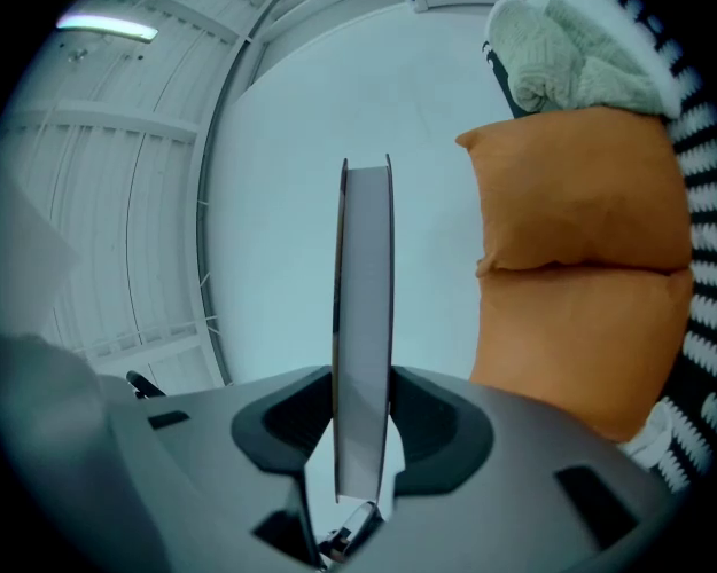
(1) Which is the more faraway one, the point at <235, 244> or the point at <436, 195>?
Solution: The point at <235, 244>.
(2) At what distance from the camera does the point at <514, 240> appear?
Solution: 10 in.
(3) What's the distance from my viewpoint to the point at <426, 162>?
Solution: 17 in.
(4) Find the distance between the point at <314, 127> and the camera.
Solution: 22 in.
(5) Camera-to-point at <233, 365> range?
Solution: 50 in.
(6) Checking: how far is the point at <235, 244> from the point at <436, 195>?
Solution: 43 in.
